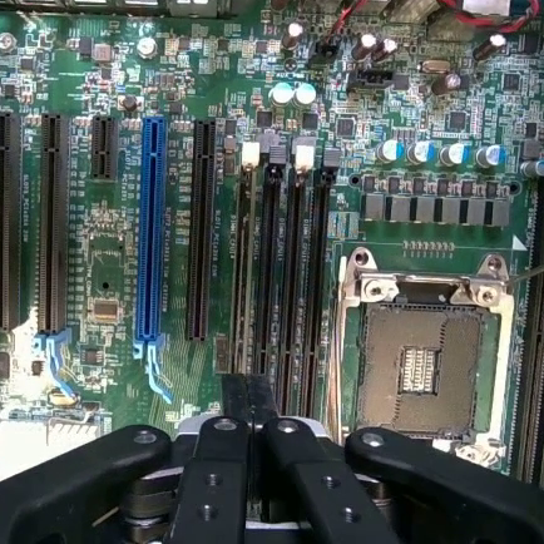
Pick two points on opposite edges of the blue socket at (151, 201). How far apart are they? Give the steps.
Real size ≈ 9.1 cm
Endpoints: (147, 342), (155, 116)
Size in the image = √((155 − 147)² + (342 − 116)²) = 226 px
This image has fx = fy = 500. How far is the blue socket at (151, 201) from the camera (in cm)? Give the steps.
Depth = focal length × real size ÷ size in the image = 500 × 9.1 ÷ 226 = 20.1 cm
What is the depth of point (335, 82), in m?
0.201
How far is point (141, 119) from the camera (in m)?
0.203
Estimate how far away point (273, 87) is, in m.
0.201
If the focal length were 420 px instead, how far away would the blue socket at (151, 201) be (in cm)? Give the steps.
Depth = focal length × real size ÷ size in the image = 420 × 9.1 ÷ 226 = 16.9 cm
